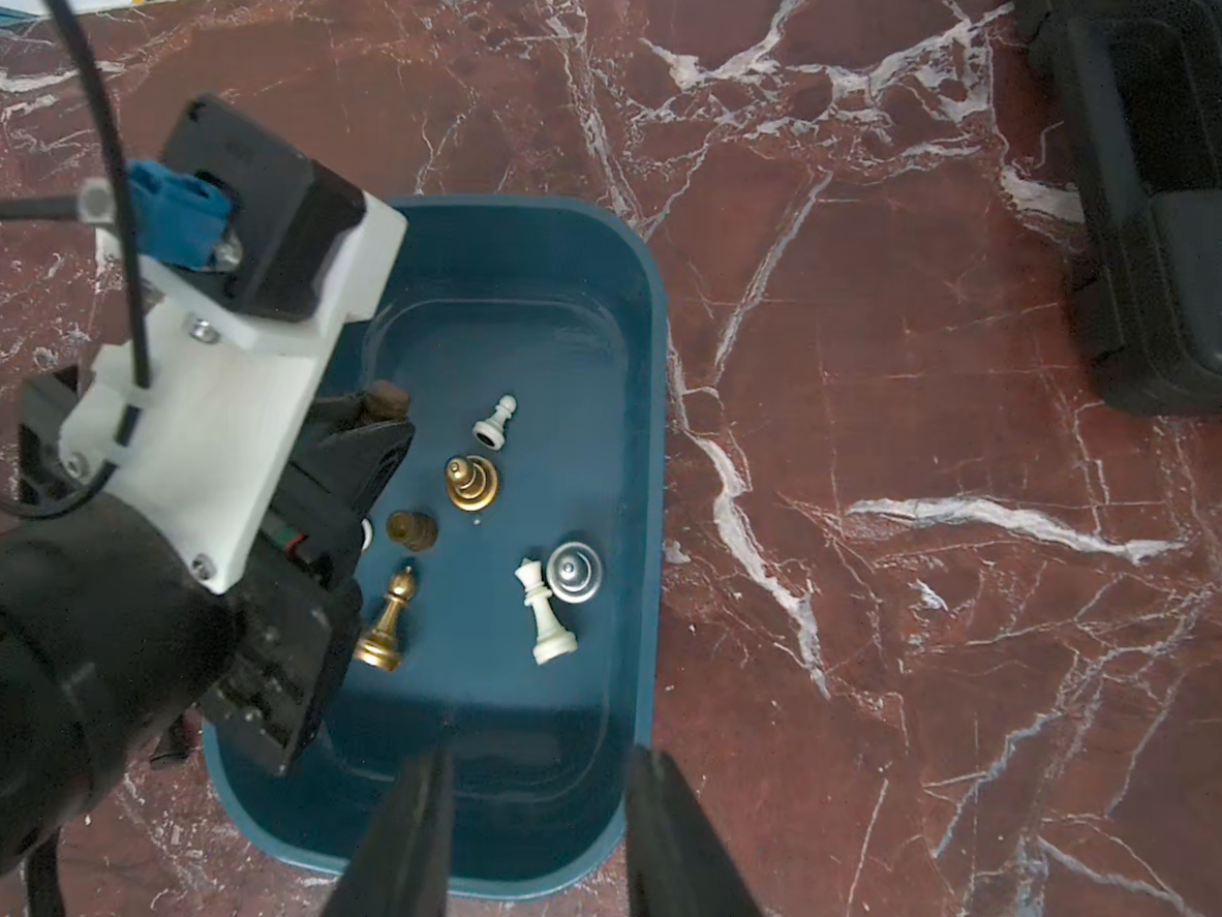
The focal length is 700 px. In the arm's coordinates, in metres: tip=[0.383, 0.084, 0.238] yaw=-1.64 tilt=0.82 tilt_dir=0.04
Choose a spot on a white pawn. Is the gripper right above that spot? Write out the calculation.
White pawn: at (554, 642)
Going straight down, the gripper lands at: (598, 703)
Error right in the image: about -0.018 m
Error up in the image: about 0.023 m
Image right, in the arm's axes = (cos(yaw), sin(yaw)) = (cos(-1.64), sin(-1.64)) = (-0.069, -0.998)
Image up, in the arm's axes = (-sin(yaw), cos(yaw)) = (0.998, -0.069)
Move = error right * image right + error up * image up = -0.018 * (-0.069, -0.998) + 0.023 * (0.998, -0.069) = (0.024, 0.016) m
Goal = tip + move = (0.383, 0.084) + (0.024, 0.016) = (0.407, 0.100) m
Length of the move = sqrt(0.024^2 + 0.016^2) = 0.029 m
Lined up (within 0.02 m)? 0.029 >= 0.02, so no
